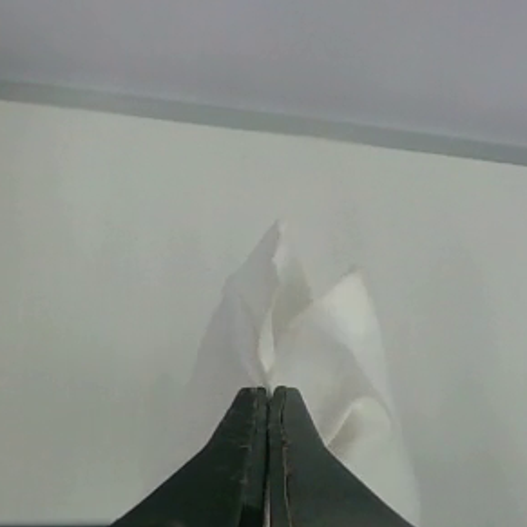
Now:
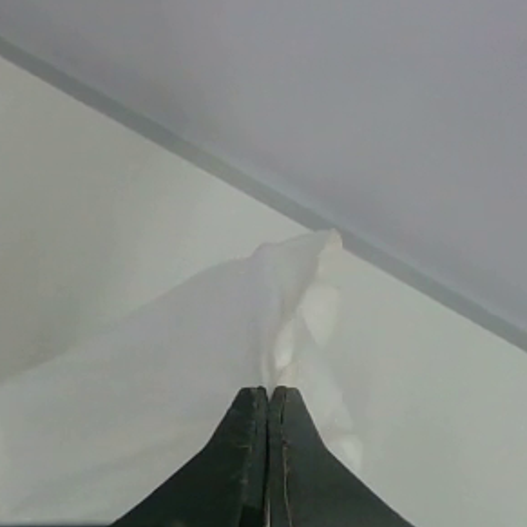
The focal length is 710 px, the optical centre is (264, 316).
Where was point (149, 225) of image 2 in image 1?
[9, 185]
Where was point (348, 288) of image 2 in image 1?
[238, 165]
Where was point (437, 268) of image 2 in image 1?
[320, 108]
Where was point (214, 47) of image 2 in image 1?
out of view
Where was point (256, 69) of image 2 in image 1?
out of view
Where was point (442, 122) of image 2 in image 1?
out of view
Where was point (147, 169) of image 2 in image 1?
out of view
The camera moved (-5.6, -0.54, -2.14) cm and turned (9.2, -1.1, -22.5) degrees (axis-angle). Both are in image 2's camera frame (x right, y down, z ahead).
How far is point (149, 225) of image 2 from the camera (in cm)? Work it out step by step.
Match in image 1: (9, 185)
Lens distortion: small
With the camera's turn undone = (9, 185) rotated by (-9.2, 1.1, 22.5) degrees = (76, 216)
Parallax in x = 76 - 149 = -73 px
Pixels from centre = 76 - 264 = -188 px
Depth = (focal length * move right - pixels from centre * move ahead) / parallax = (710 * (-5.6) - (-188) * (-2.14)) / (-73) = (-3976 - 402.32) / (-73) = -4378.32 / (-73) = 60.0 cm
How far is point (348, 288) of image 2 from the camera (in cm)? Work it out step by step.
Match in image 1: (238, 165)
Lens distortion: small
With the camera's turn undone = (238, 165) rotated by (-9.2, 1.1, 22.5) degrees = (288, 282)
Parallax in x = 288 - 348 = -60 px
Pixels from centre = 288 - 264 = 24 px
Depth = (focal length * move right - pixels from centre * move ahead) / parallax = (710 * (-5.6) - 24 * (-2.14)) / (-60) = (-3976 - (-51.36)) / (-60) = -3924.64 / (-60) = 65.4 cm
